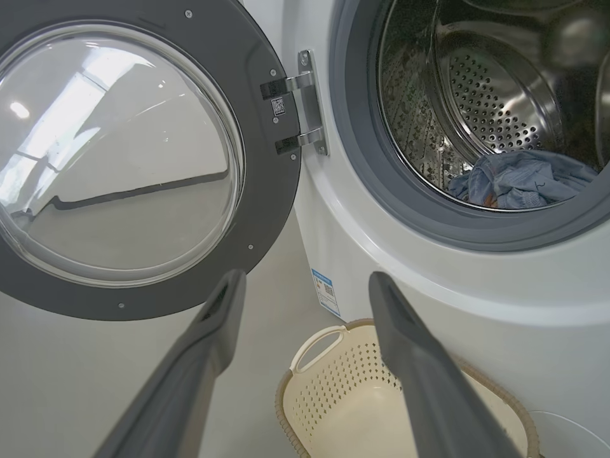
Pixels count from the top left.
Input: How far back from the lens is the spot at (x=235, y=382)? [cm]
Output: about 58.0 cm
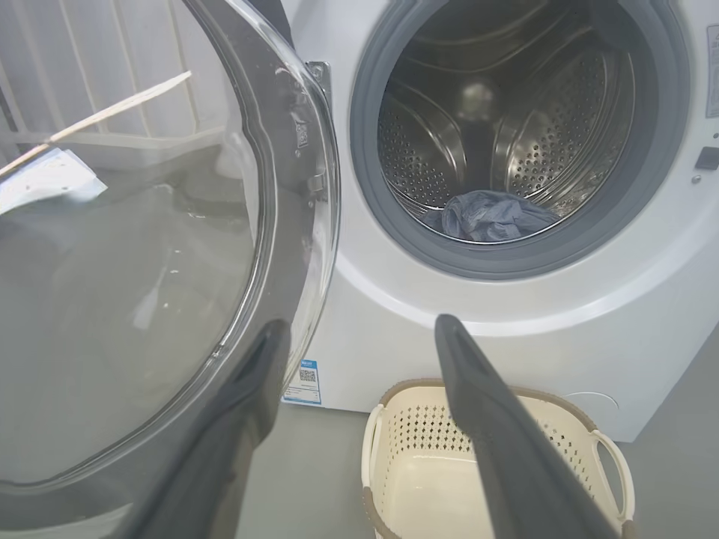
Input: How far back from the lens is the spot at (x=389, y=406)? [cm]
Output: about 49.5 cm
